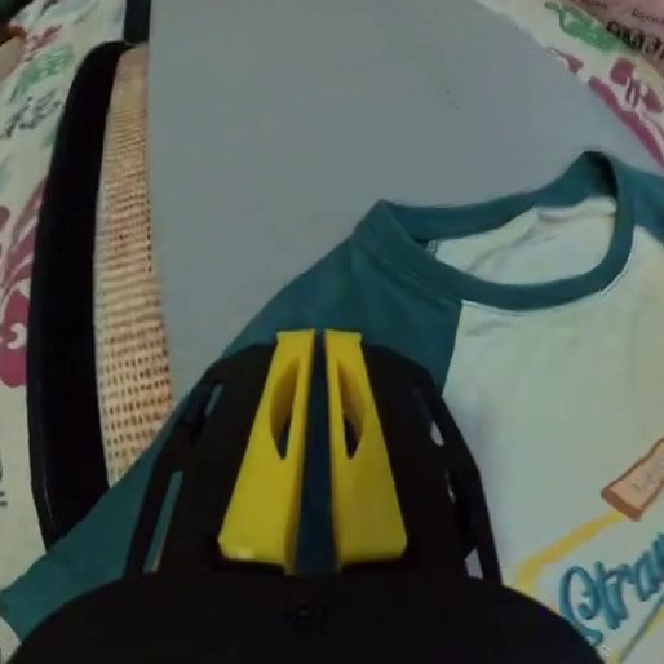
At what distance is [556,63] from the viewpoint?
36.4 cm

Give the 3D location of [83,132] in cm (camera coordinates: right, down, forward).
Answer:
(-30.1, -24.4, 33.7)

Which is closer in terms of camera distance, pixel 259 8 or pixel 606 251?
pixel 606 251

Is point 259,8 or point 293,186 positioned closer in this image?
point 293,186

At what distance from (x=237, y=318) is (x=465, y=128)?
11.13 inches

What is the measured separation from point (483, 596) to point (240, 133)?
384 millimetres

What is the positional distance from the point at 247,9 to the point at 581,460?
0.729m

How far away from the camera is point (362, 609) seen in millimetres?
47

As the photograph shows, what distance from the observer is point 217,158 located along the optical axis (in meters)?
0.313

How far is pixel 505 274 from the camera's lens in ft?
0.832

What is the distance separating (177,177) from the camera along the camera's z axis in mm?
309

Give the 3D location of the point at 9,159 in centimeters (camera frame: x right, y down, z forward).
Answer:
(-49.1, -26.5, 37.8)

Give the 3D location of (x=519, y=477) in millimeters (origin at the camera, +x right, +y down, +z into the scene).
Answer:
(122, 93, 207)

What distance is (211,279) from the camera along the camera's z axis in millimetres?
269

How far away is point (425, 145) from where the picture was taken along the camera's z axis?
30.5 centimetres

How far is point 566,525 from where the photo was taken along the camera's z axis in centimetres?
19.3

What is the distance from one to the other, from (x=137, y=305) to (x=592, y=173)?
42.7 centimetres

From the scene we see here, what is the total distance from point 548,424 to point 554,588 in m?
0.113

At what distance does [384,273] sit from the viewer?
0.251 metres

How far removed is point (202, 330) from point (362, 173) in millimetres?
186
